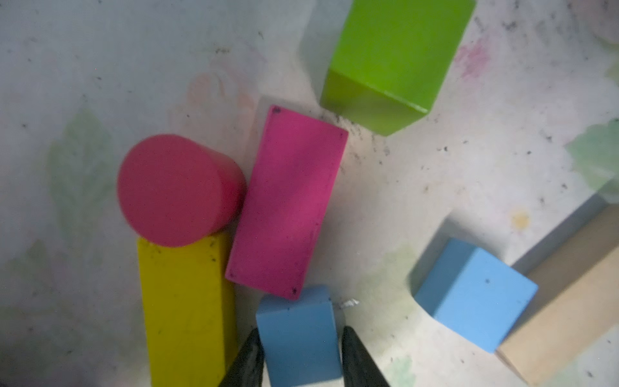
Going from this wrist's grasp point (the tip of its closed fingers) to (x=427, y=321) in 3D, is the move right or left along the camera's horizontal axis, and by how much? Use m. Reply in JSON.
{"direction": "right", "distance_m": 0.053}

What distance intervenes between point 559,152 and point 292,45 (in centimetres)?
10.9

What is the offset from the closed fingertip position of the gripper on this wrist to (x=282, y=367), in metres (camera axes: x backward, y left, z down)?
(0.016, 0.007, 0.004)

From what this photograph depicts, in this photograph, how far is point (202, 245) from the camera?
2.84 inches

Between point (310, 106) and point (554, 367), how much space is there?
0.129 meters

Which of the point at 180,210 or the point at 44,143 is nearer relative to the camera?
the point at 180,210

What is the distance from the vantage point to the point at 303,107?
0.265 feet

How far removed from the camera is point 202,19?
0.254 feet

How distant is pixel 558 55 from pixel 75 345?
21.9 cm

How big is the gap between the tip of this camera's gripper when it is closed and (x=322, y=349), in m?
0.018

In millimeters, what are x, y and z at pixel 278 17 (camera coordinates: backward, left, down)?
(-77, 9, -63)

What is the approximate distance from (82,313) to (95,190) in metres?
0.049

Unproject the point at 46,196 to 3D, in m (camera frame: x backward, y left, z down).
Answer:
(-0.084, 0.100, -0.004)

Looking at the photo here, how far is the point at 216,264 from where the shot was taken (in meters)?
0.073

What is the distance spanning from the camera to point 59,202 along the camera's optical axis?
0.277 ft

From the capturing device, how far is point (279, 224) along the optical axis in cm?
7.1

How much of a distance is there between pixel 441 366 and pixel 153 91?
0.157 metres

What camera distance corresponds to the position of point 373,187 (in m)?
0.084

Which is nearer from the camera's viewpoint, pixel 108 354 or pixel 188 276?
pixel 188 276

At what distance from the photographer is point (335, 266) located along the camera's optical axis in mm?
87

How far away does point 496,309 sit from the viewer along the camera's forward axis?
0.252ft

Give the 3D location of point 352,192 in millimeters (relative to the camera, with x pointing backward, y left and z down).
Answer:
(-84, -19, -5)

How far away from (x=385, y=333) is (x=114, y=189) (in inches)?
4.81

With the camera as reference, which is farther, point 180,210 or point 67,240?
point 67,240
